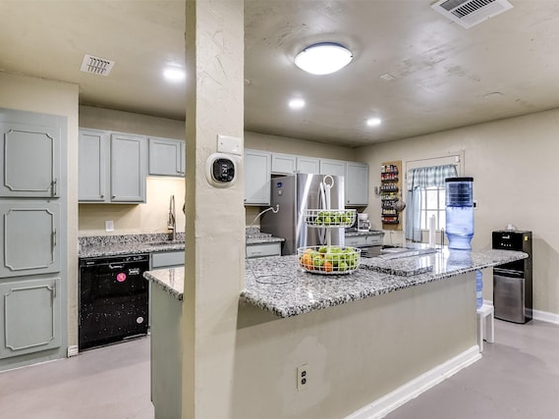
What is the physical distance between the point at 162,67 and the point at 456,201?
9.15ft

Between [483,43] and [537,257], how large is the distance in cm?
298

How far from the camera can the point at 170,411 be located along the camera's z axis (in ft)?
5.52

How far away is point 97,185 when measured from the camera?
10.9 ft

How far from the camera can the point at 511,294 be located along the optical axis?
3.97 m

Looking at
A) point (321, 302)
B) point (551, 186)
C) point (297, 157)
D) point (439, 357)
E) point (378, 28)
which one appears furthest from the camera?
point (297, 157)

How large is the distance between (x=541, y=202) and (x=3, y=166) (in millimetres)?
5570

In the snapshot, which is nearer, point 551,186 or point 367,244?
point 551,186

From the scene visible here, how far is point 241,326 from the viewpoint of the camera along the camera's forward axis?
1.48m

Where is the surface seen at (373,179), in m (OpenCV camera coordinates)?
(1.67, -0.54, 5.89)

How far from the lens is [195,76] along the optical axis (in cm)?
130

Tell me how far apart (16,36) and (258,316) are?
2.40 metres

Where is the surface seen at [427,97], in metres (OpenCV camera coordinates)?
(1.54, -1.16, 3.45)

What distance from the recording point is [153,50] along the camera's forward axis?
7.69 ft

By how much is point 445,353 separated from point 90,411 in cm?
259

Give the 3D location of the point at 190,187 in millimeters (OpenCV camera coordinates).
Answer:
(-372, -89, 1347)

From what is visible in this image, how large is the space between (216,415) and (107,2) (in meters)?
2.20

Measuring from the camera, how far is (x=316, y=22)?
2030 millimetres

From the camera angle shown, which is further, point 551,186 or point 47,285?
point 551,186

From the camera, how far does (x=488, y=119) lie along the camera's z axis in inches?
169

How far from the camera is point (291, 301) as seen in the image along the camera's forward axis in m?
1.26

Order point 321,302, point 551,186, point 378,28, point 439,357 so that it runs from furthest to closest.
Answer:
point 551,186, point 439,357, point 378,28, point 321,302

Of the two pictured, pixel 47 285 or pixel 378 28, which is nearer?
pixel 378 28
